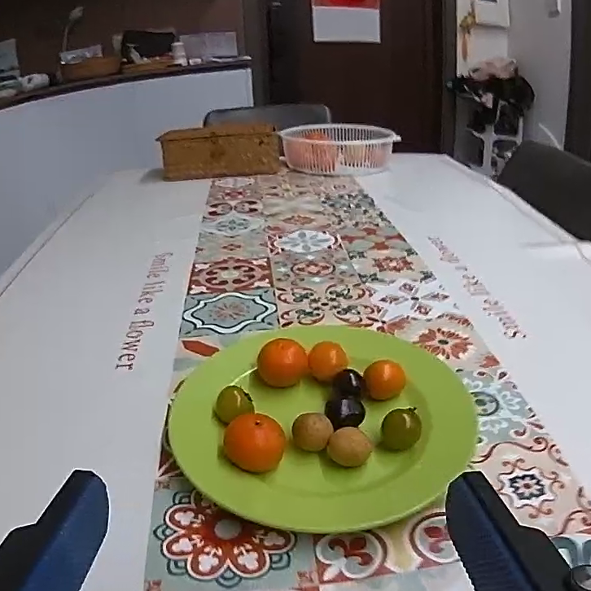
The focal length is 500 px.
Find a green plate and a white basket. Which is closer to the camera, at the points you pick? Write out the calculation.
Green plate: at (312, 493), depth ≈ 30.5 cm
White basket: at (312, 148), depth ≈ 99.8 cm
Comparison: 30.5 < 99.8
Closer: green plate
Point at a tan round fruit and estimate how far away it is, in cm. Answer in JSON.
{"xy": [348, 449], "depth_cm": 31.6}
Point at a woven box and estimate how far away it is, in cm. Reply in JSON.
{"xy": [225, 148], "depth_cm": 100.7}
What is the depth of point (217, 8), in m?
1.82
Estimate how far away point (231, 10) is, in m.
1.83
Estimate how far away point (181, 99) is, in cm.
178.9
